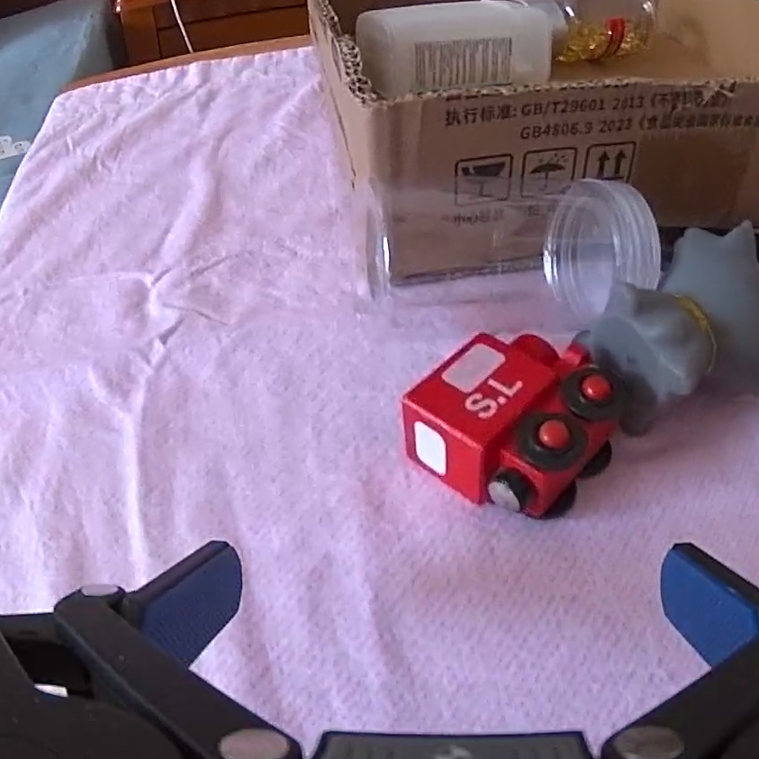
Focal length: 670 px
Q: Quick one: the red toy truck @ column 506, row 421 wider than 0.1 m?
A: no
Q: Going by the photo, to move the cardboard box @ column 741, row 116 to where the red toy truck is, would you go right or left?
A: left
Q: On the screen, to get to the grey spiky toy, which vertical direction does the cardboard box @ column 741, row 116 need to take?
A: down
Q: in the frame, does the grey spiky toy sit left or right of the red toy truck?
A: right
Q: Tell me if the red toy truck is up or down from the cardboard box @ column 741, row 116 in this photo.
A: down
